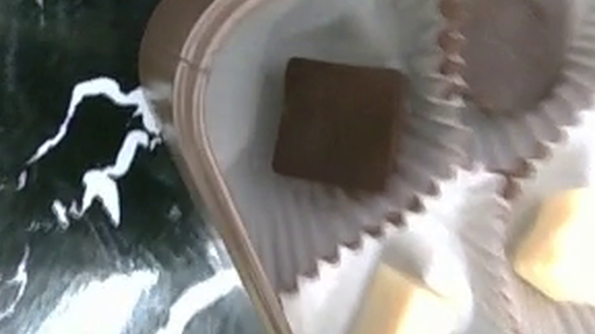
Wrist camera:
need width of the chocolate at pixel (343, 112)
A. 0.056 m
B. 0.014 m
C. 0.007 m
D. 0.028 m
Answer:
D
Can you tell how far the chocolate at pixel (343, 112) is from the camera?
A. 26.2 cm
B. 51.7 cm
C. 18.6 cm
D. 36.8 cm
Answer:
C
